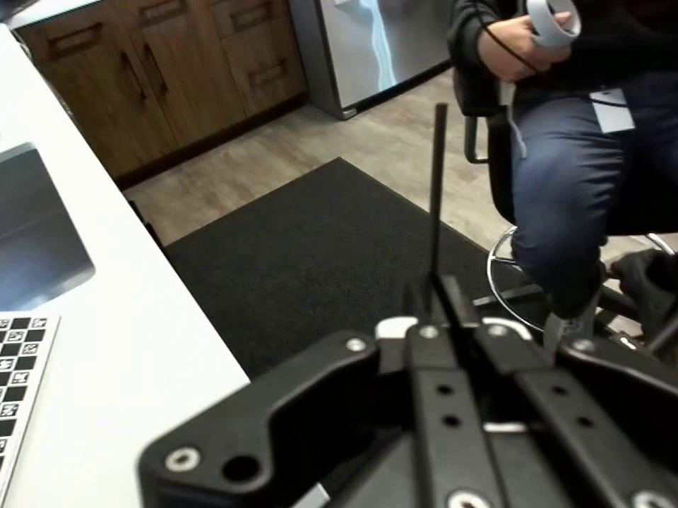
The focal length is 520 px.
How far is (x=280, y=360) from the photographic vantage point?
1.613 metres

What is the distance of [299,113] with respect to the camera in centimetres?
283.7

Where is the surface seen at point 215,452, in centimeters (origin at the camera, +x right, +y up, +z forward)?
(-2.1, -3.3, 8.6)

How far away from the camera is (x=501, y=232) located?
73.12 inches

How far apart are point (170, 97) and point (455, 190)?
4.495 feet

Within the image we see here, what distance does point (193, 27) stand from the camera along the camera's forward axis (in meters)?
2.311

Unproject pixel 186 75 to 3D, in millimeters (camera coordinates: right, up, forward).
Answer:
(-705, 827, 2393)

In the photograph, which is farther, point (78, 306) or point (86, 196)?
point (86, 196)

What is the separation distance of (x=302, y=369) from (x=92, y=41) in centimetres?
238.8

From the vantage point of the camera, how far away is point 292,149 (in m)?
2.559

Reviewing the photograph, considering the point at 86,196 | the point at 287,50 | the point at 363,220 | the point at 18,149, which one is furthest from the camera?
the point at 287,50

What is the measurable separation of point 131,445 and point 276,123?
248.5 centimetres

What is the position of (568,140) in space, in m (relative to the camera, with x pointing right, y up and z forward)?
(0.370, 0.184, 0.836)

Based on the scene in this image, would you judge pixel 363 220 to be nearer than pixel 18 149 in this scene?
No

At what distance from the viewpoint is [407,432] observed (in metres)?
0.096

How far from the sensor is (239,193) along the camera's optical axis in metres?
2.349

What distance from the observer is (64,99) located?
214.0 centimetres

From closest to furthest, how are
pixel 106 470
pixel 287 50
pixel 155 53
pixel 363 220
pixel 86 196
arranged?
pixel 106 470, pixel 86 196, pixel 363 220, pixel 155 53, pixel 287 50

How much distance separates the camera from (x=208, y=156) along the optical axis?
8.711ft

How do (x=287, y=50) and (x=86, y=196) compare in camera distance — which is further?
(x=287, y=50)

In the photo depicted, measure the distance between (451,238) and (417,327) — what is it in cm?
178.3

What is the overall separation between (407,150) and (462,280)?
0.875m

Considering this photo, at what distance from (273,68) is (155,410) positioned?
7.949 ft
